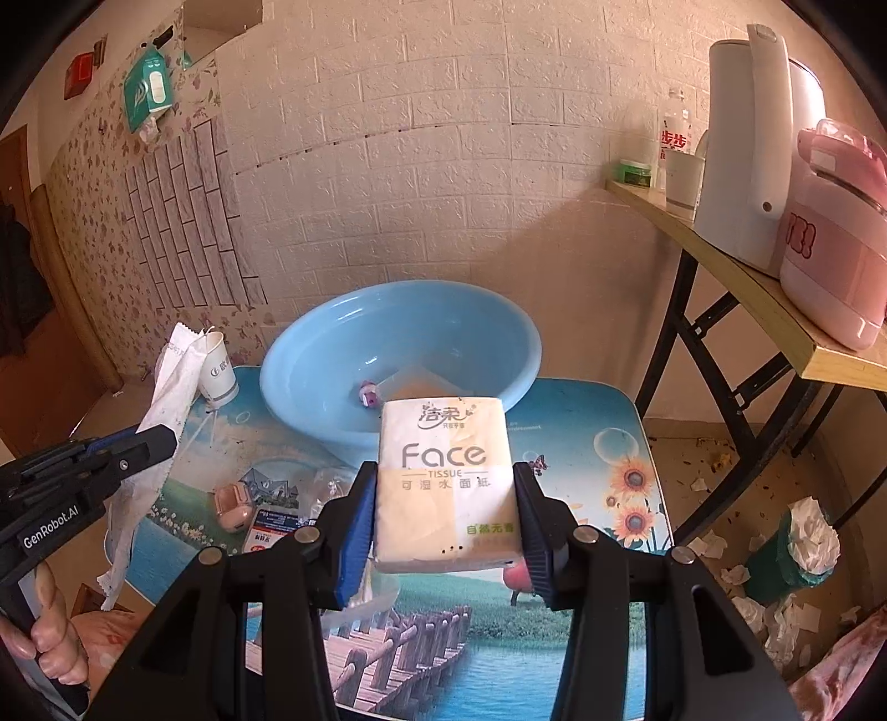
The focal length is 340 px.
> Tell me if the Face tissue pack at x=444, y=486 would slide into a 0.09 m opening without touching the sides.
Yes
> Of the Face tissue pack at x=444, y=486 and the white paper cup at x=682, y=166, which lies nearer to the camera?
Face tissue pack
